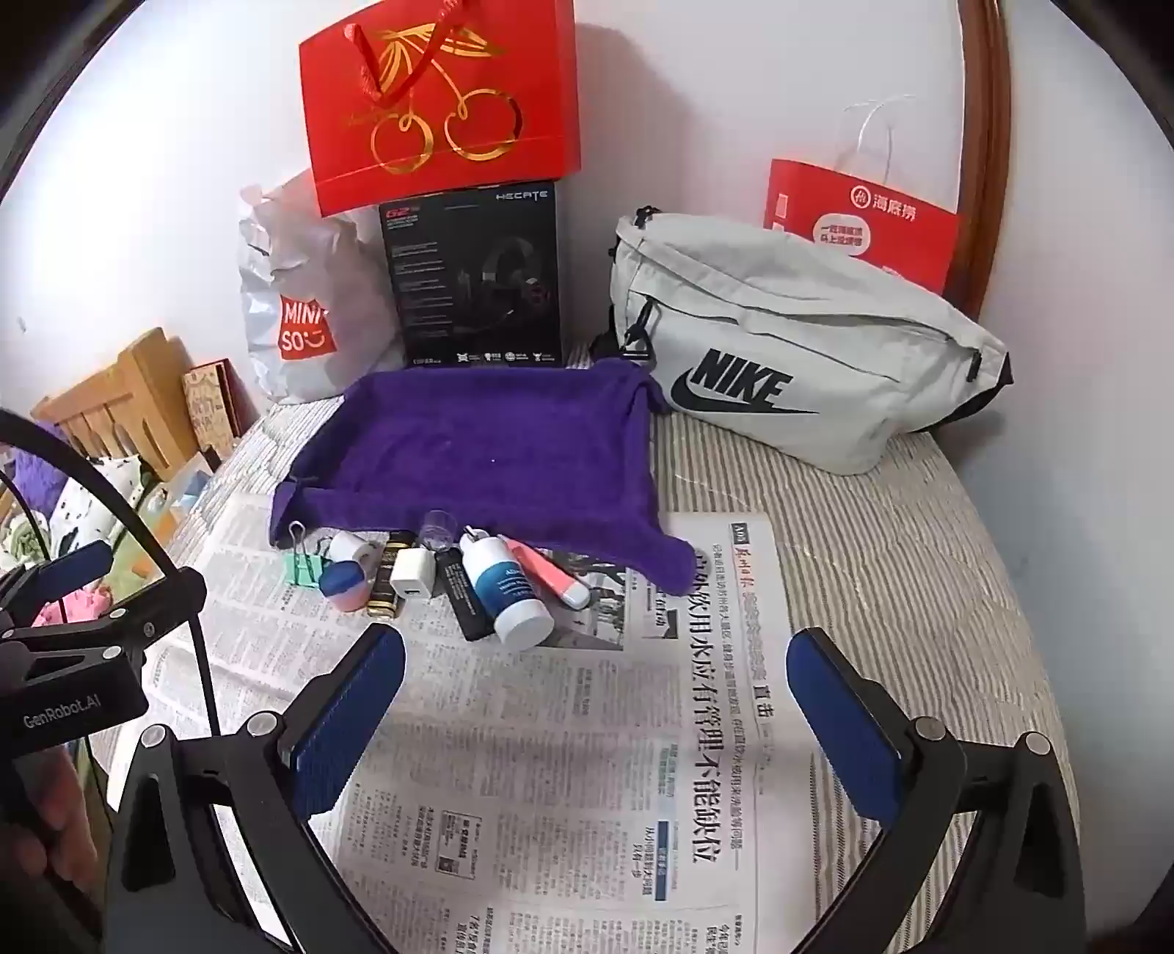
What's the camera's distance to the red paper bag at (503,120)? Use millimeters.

Approximately 316 millimetres.

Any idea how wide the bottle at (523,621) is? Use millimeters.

Approximately 34 millimetres.

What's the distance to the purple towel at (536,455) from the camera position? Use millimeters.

Approximately 414 millimetres.

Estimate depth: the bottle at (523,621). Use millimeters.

Approximately 260 millimetres.

